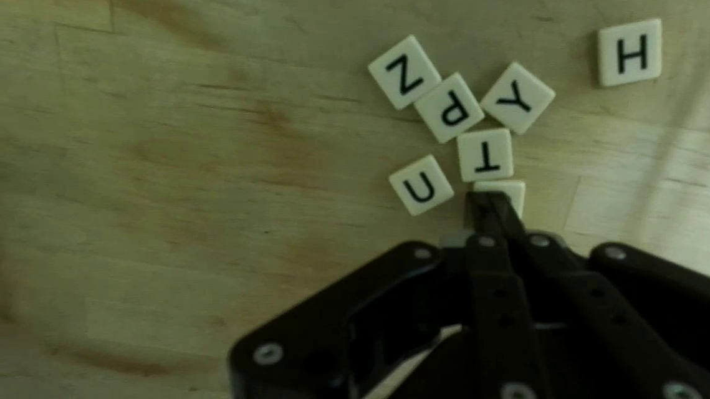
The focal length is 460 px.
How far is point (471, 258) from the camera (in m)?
0.118
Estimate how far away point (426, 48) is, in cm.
15.4
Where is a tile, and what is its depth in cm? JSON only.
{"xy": [631, 39], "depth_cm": 14.6}
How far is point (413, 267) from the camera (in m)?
0.113
